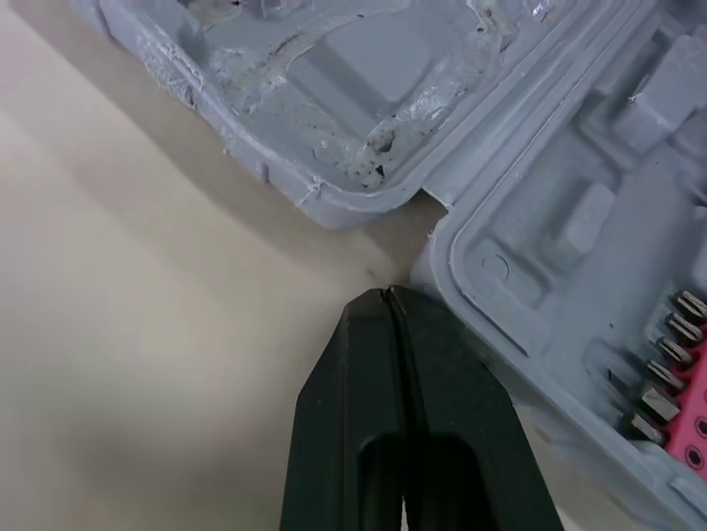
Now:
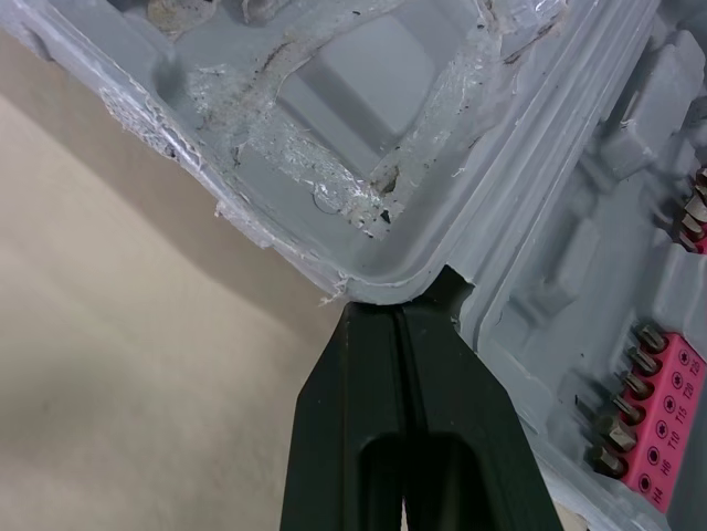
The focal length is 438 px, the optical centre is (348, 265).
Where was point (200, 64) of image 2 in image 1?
[224, 46]
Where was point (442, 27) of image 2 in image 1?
[440, 27]
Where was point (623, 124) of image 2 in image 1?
[632, 99]
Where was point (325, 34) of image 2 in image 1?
[331, 30]
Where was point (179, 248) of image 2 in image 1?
[196, 188]
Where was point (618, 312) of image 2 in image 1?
[648, 279]
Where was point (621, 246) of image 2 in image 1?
[645, 214]
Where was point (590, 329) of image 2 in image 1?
[613, 291]
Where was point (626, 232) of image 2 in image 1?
[651, 202]
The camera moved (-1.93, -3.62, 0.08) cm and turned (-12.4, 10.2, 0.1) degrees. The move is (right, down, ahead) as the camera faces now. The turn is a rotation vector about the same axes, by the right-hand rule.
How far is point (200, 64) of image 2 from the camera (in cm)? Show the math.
Match in image 1: (224, 46)
Lens distortion: small
Corrected for the turn = (224, 46) rotated by (12.4, -10.2, -0.1) degrees = (105, -114)
Parallax in y = -114 - 64 = -178 px
Pixels from centre = -114 - 265 = -379 px
Depth = (focal length × move down - pixels from centre × move ahead) / parallax = (438 × (-3.62) - (-379) × 0.08) / (-178) = (-1585.56 - (-30.32)) / (-178) = -1555.24 / (-178) = 8.7 cm
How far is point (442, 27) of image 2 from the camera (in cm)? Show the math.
Match in image 1: (440, 27)
Lens distortion: small
Corrected for the turn = (440, 27) rotated by (12.4, -10.2, -0.1) degrees = (368, -107)
Parallax in y = -107 - 27 = -134 px
Pixels from centre = -107 - 265 = -372 px
Depth = (focal length × move down - pixels from centre × move ahead) / parallax = (438 × (-3.62) - (-372) × 0.08) / (-134) = (-1585.56 - (-29.76)) / (-134) = -1555.8 / (-134) = 11.6 cm
